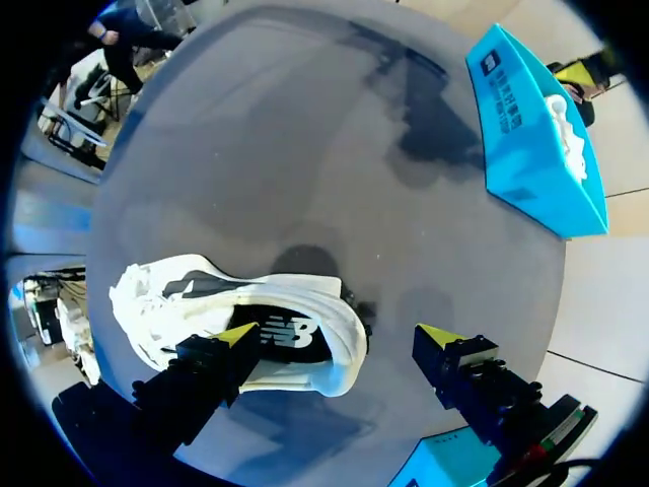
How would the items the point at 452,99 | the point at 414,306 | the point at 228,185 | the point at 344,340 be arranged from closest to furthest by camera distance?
the point at 344,340, the point at 228,185, the point at 414,306, the point at 452,99

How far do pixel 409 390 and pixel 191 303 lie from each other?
0.883ft

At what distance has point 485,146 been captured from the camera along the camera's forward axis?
248 mm

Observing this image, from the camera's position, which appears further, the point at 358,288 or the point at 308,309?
the point at 358,288

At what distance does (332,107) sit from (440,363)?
0.280 metres

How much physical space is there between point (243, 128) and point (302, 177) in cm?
10.5

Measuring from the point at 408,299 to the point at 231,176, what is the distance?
246 millimetres

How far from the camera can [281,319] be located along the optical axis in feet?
0.575

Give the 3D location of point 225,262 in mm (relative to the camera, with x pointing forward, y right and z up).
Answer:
(208, -122, -14)

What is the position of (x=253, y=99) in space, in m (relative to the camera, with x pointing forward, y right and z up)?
(0.215, -0.113, 0.198)

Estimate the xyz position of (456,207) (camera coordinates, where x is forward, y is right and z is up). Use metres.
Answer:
(0.242, 0.153, 0.054)

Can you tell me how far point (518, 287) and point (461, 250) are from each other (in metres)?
0.154

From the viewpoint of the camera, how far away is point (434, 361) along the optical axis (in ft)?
0.251

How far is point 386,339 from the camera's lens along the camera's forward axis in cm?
22.6

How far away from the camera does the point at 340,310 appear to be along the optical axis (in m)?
0.147

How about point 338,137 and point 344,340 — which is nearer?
point 344,340

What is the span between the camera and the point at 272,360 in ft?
0.546

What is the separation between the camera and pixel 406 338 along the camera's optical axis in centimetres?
22.9

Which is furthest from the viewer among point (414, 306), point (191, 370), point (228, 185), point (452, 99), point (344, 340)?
point (452, 99)

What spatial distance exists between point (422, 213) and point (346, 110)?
161 mm

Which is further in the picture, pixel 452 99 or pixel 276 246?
pixel 452 99

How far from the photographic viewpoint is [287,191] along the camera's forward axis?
21.8 cm

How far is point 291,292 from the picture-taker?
0.147 metres
